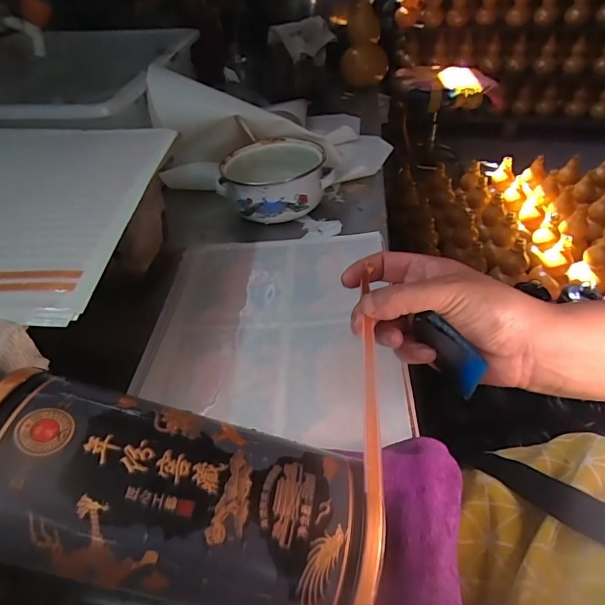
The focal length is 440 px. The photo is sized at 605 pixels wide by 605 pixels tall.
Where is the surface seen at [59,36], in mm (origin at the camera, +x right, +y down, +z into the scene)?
(-454, -497, 824)

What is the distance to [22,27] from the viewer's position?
0.67 metres

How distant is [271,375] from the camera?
37.3 cm

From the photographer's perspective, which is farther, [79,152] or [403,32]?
[403,32]

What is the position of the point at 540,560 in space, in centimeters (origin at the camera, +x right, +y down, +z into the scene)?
(16.2, 17.6, 30.1)

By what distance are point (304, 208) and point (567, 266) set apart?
2.747 feet

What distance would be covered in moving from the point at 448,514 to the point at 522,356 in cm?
10.5

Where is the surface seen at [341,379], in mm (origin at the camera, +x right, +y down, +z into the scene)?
(32, 64, 363)

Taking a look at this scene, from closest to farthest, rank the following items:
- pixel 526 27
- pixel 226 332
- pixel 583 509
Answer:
pixel 583 509, pixel 226 332, pixel 526 27

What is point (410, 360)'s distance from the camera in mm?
308

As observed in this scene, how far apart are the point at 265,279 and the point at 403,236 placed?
811 mm

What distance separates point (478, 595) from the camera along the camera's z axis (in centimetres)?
33.6

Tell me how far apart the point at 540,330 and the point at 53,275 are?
306 millimetres

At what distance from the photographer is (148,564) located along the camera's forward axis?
0.518ft

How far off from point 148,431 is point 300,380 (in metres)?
0.20

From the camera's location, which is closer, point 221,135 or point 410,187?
point 221,135

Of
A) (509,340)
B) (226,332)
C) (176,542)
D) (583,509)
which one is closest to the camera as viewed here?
(176,542)

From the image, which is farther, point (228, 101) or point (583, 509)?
point (228, 101)

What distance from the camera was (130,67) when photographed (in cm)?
87.0

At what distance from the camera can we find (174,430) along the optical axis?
0.18 metres

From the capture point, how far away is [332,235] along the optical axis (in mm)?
535

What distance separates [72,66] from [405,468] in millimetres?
982

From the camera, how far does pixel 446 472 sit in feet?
0.86
